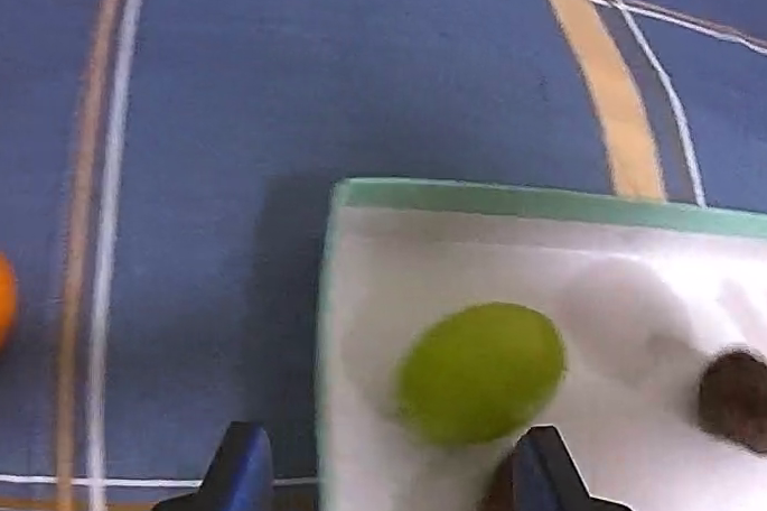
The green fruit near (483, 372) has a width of 5 cm.
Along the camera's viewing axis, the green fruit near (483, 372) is 18 cm out.
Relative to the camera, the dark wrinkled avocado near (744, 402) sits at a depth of 21 cm.
